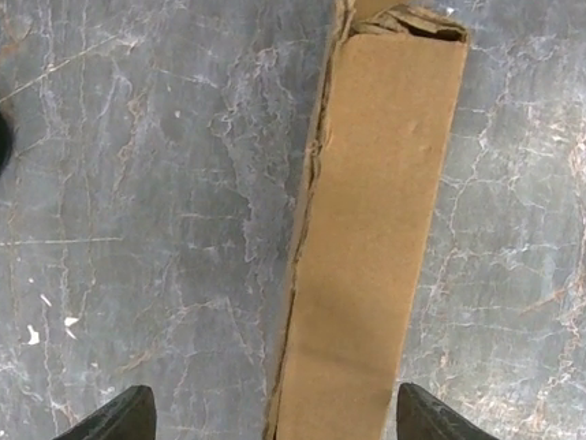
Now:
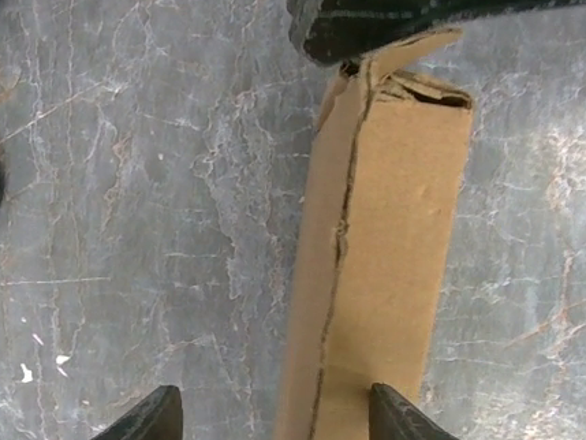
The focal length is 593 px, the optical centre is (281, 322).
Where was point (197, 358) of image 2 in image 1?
[210, 321]
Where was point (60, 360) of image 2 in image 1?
[69, 321]
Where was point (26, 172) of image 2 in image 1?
[36, 128]
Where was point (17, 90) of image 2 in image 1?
[27, 42]
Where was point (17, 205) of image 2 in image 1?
[25, 162]
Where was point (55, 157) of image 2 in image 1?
[66, 113]
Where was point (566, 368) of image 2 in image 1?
[580, 334]
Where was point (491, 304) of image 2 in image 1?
[508, 270]
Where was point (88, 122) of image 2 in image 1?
[102, 76]
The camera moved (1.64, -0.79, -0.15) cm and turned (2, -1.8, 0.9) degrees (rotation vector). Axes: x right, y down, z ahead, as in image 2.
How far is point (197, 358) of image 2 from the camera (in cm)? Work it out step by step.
Match in image 1: (210, 321)
Lens distortion: small
Without the rotation = (210, 321) rotated by (-2, 1.8, -0.9) degrees = (229, 343)
Parallax in x = 229 - 197 = 32 px
Pixels from centre = 229 - 281 = -52 px
Depth = (focal length * move right - pixels from centre * move ahead) / parallax = (593 * 1.64 - (-52) * (-0.15)) / 32 = (972.52 - 7.8) / 32 = 964.72 / 32 = 30.1 cm
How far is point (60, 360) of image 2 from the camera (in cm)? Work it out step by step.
Match in image 1: (69, 321)
Lens distortion: small
Without the rotation = (69, 321) rotated by (-2, 1.8, -0.9) degrees = (90, 345)
Parallax in x = 90 - 60 = 30 px
Pixels from centre = 90 - 281 = -191 px
Depth = (focal length * move right - pixels from centre * move ahead) / parallax = (593 * 1.64 - (-191) * (-0.15)) / 30 = (972.52 - 28.65) / 30 = 943.87 / 30 = 31.5 cm
